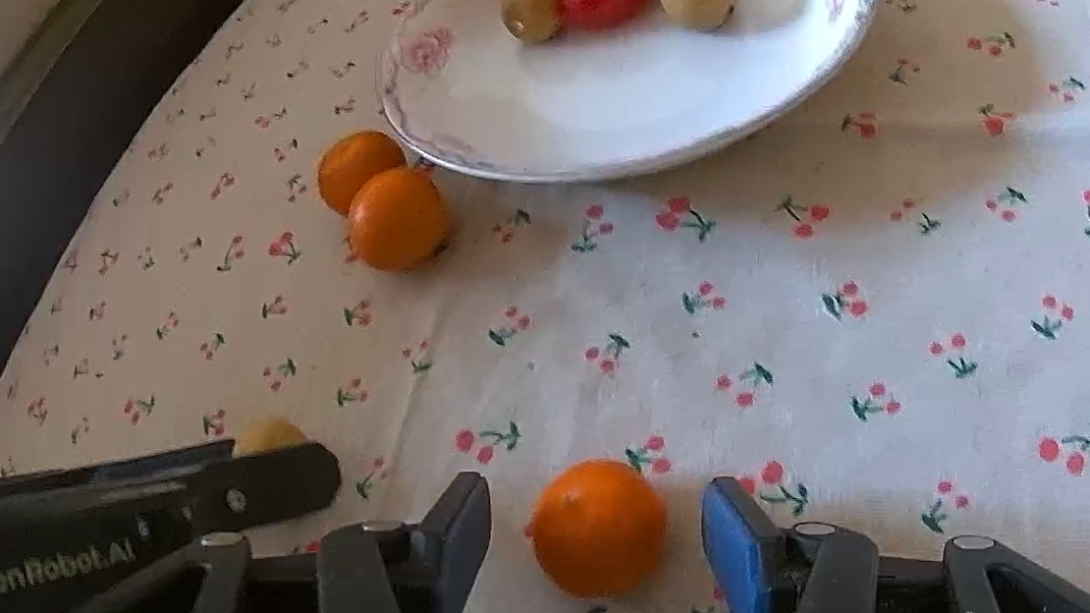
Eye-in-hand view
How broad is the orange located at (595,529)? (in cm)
2.7cm
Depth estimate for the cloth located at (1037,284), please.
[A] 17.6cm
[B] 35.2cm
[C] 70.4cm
A
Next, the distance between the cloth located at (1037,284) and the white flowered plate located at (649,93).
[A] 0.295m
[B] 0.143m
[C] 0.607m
B
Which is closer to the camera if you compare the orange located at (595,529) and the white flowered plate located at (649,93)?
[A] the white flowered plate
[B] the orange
B
